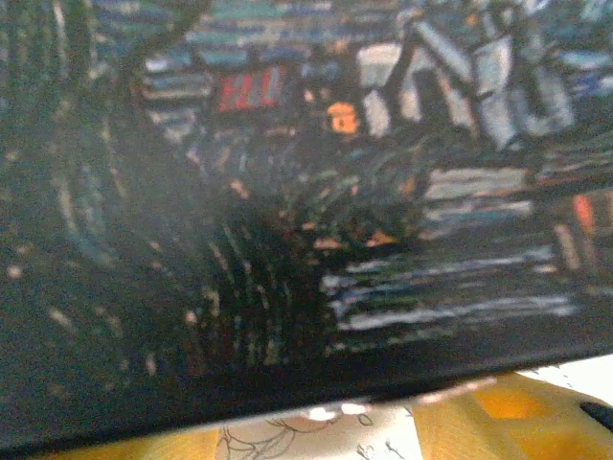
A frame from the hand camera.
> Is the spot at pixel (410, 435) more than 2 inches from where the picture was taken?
yep
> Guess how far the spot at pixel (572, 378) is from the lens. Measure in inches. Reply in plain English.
Roughly 4.8 inches.
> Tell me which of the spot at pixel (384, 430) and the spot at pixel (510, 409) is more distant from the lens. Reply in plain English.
My answer is the spot at pixel (384, 430).
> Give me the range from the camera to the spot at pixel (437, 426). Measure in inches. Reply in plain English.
That's 2.8 inches.
